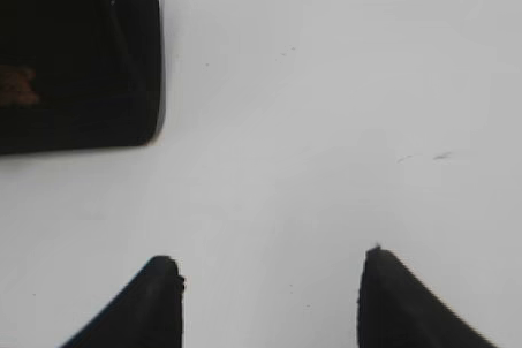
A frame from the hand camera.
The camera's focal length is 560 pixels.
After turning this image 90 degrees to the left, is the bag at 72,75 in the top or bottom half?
bottom
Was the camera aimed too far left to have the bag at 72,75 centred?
no
